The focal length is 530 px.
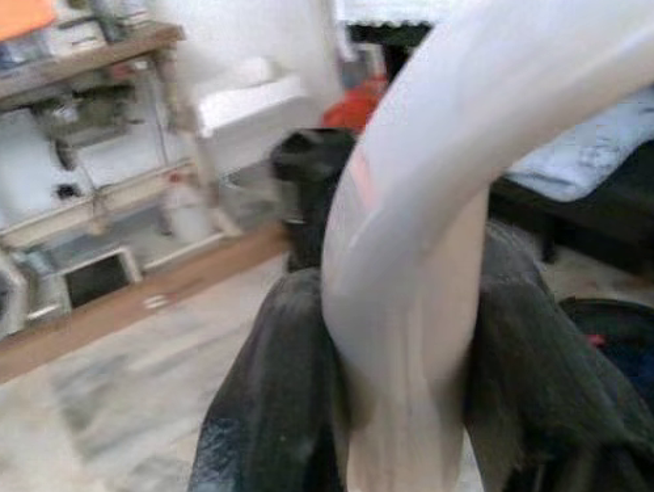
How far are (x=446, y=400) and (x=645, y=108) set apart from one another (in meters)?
0.938

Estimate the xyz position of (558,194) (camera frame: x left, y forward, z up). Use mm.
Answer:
(-361, 830, 79)

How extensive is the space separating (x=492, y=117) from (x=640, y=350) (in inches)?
36.05

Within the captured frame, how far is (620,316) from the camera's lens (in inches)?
32.46

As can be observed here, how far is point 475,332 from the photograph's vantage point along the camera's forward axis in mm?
72

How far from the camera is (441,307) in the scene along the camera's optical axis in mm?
64

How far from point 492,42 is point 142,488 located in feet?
3.704

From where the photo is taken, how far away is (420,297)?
0.063 m

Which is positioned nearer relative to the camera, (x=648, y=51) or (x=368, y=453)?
(x=648, y=51)

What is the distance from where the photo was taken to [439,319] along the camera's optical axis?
0.065m

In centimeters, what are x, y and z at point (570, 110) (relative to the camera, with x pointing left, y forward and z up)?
(-3.6, 7.8, 2.0)

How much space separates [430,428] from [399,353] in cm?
2.0

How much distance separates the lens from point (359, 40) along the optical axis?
1196 millimetres

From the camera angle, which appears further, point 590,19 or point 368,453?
point 368,453

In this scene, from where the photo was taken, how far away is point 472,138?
0.079 metres

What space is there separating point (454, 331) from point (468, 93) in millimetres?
35

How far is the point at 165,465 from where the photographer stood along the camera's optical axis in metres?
1.046

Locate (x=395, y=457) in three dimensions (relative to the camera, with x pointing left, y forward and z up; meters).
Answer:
(-0.011, 0.087, -0.035)

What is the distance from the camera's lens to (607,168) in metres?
0.820

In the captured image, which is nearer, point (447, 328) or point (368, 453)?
point (447, 328)
